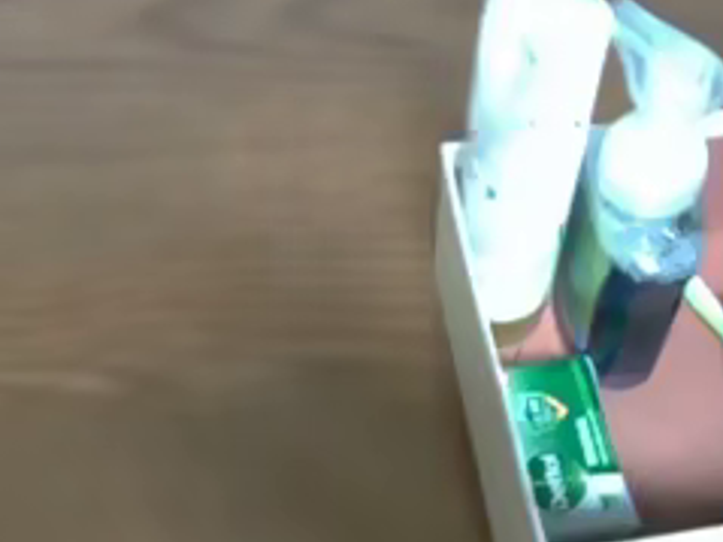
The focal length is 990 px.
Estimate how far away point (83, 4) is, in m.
0.586
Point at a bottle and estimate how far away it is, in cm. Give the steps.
Pixel: (633, 246)
Opposite edges: (584, 186), (700, 210)
Size in the image = √((700 - 584)² + (210 - 186)²) = 118 px
Physical size ≈ 4.6 cm
Distance = focal length · physical size / size in the image = 990 · 4.6 / 118 = 38.6 cm
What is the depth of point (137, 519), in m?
0.432
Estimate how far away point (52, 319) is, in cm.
47.9
